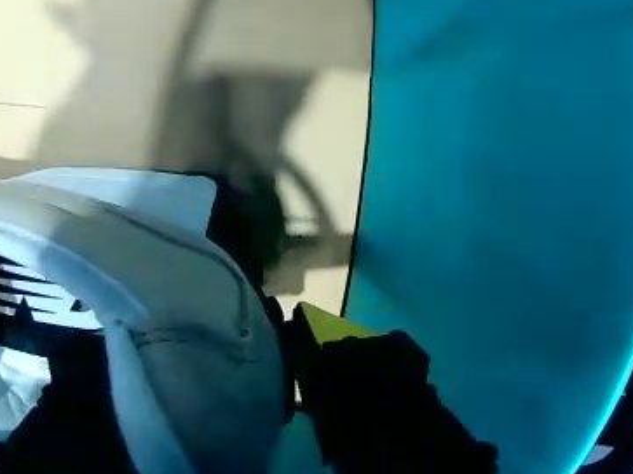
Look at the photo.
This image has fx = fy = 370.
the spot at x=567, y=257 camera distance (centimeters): 7.4
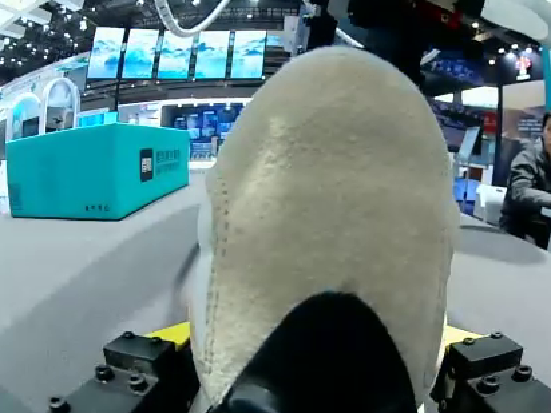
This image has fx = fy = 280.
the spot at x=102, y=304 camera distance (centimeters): 16.6
